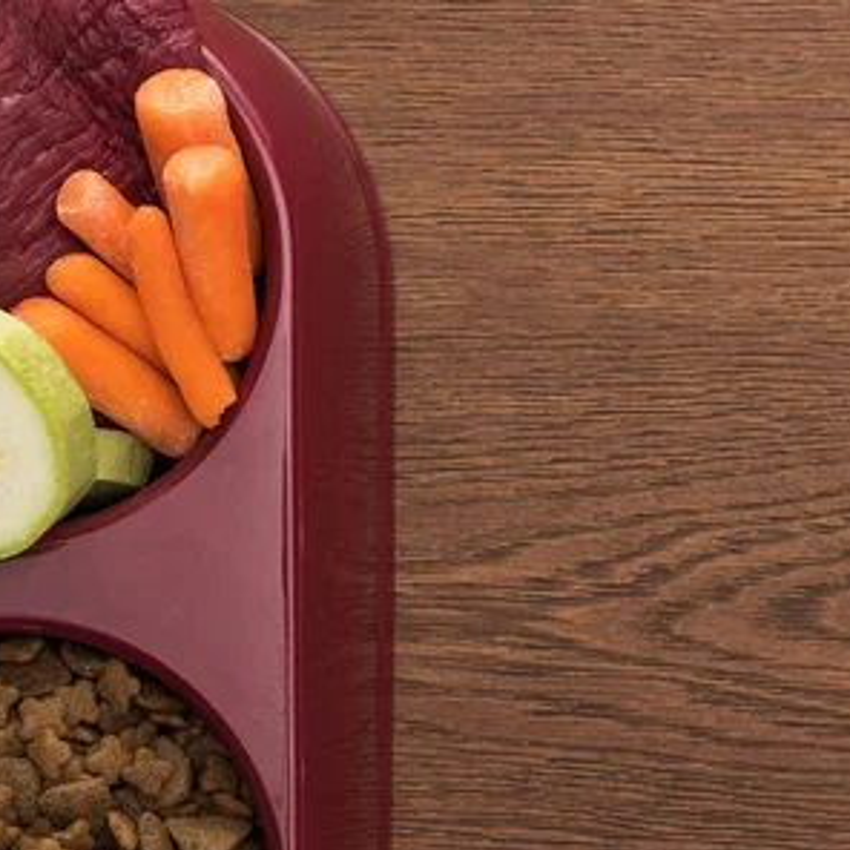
Prompt: In this picture, how far from the camera is the carrot stick located at (176, 320)? (Unit: mm)
Response: The distance between the lens and the carrot stick located at (176, 320) is 720 millimeters.

Prompt: Guess how far the spot at (90, 848) is from the lens. (Unit: mm)
Response: The distance from the camera to the spot at (90, 848) is 729 millimeters.

Prompt: Depth to the spot at (196, 377), please. (Unit: mm)
Response: The photo places the spot at (196, 377) at a depth of 720 millimeters.

